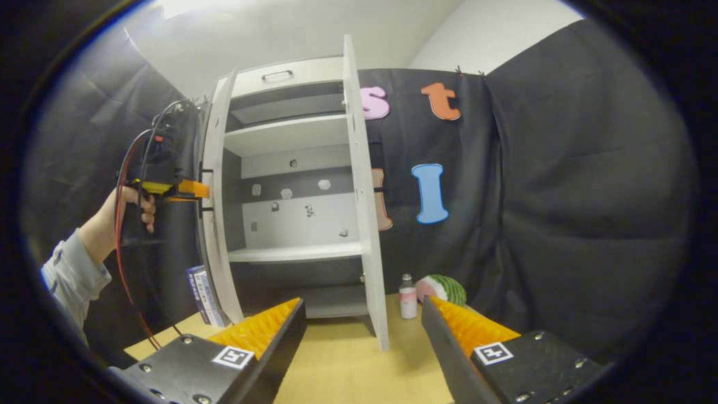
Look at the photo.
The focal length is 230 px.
Between the white shoe cabinet at 292,163 and the small bottle at 407,298, the one lying at greater depth is the white shoe cabinet.
The wooden table at 341,370 appears at a camera distance of 39.8 cm.
Relative to the camera, the surface at 497,255 sits at a depth of 97.1 cm.
When the surface at 278,87 and the surface at 488,156 are compared by distance to the camera, the closer is the surface at 278,87.
The distance between the lens and the surface at 361,124 is 36.0 cm.
The surface at 339,273 has a depth from the camera of 88.6 cm.
